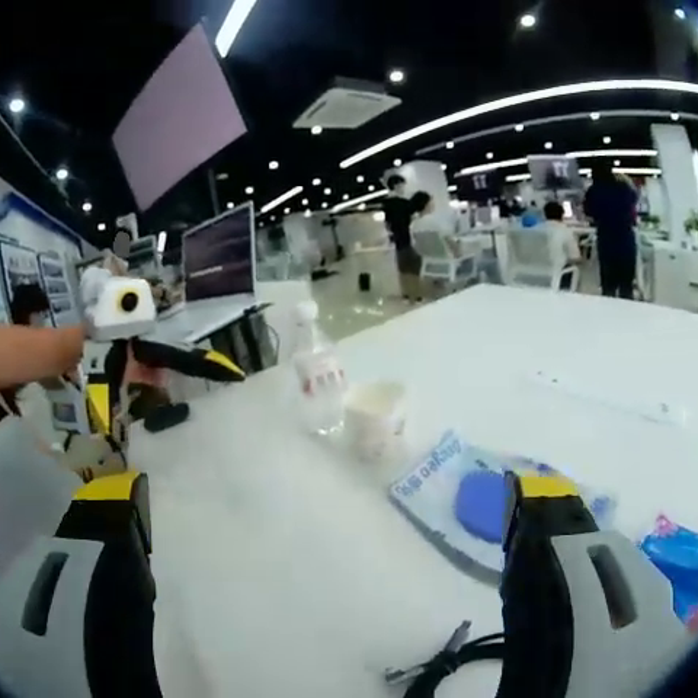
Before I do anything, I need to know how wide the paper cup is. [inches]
2.5 inches
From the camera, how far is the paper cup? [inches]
12.2 inches
